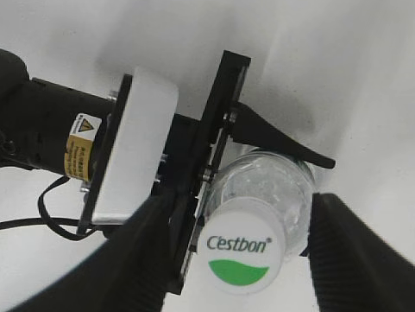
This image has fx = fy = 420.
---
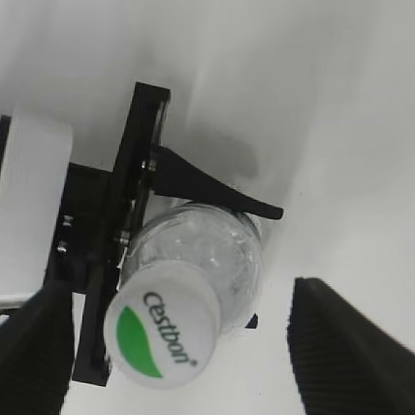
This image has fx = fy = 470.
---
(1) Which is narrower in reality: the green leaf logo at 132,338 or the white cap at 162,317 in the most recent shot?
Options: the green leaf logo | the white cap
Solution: the green leaf logo
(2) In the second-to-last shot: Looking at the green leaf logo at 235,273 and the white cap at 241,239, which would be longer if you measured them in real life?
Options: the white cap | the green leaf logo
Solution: the white cap
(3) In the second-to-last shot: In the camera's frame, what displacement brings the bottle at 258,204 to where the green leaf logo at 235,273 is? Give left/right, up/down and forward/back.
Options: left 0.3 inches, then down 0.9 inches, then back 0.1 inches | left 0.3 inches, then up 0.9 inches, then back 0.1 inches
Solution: left 0.3 inches, then down 0.9 inches, then back 0.1 inches
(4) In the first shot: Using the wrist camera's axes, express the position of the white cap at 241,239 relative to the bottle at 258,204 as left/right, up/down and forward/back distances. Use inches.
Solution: Left 0.2 inches, then down 0.4 inches, then back 0.2 inches
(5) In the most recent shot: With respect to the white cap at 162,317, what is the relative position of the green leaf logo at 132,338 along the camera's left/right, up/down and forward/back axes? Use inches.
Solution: Left 0.3 inches, then down 0.2 inches, then forward 0.1 inches
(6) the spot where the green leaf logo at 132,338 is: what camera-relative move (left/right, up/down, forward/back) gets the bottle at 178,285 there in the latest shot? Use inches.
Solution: Left 0.5 inches, then down 0.6 inches, then forward 0.1 inches
